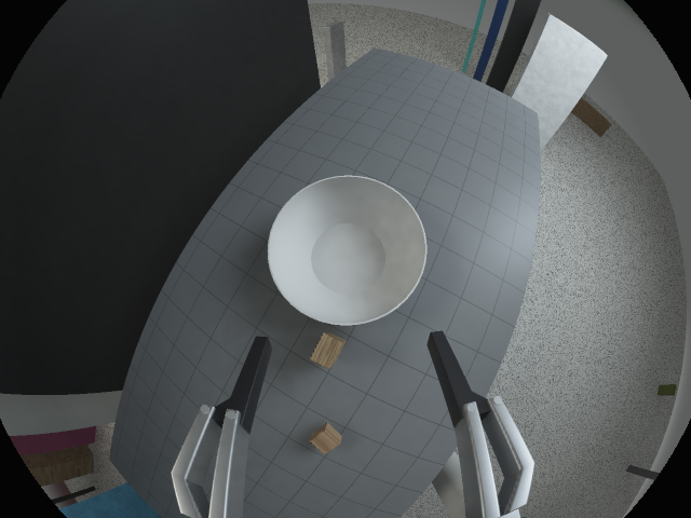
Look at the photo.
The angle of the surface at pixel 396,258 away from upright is 52 deg.
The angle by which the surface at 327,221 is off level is 34 deg.
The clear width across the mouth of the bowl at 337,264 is 0.187 meters.
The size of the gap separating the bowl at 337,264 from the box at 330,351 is 0.011 meters.
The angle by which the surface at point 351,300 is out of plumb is 54 deg.
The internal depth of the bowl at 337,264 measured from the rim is 0.058 meters.
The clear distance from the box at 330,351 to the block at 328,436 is 0.089 meters.
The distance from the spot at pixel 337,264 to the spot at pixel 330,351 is 0.131 meters.
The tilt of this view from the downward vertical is 18 deg.
